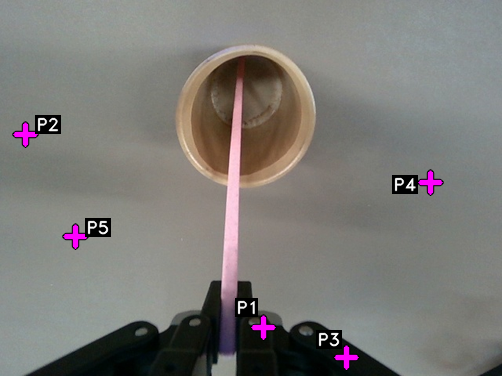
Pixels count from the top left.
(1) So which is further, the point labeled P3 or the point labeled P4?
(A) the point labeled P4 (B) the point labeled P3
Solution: (A) the point labeled P4
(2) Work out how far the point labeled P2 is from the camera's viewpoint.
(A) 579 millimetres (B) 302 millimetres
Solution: (B) 302 millimetres
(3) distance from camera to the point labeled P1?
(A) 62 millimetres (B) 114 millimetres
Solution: (B) 114 millimetres
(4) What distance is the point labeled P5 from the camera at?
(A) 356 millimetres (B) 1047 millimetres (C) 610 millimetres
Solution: (A) 356 millimetres
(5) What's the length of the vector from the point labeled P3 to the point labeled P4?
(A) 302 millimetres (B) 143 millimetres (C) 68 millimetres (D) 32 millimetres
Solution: (A) 302 millimetres
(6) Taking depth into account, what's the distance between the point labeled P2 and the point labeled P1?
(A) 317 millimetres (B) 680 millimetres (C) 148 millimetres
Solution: (A) 317 millimetres
